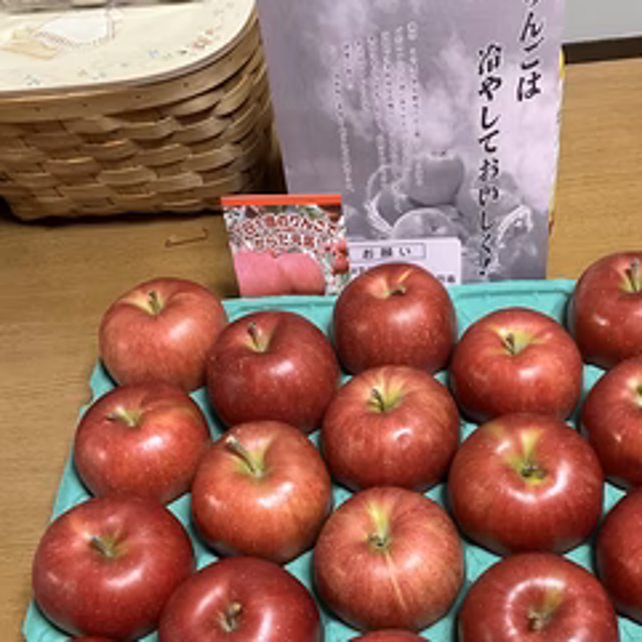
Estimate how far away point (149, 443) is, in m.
0.55
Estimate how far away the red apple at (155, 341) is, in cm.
64.2
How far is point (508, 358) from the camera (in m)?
0.56
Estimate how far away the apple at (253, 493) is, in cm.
56.0
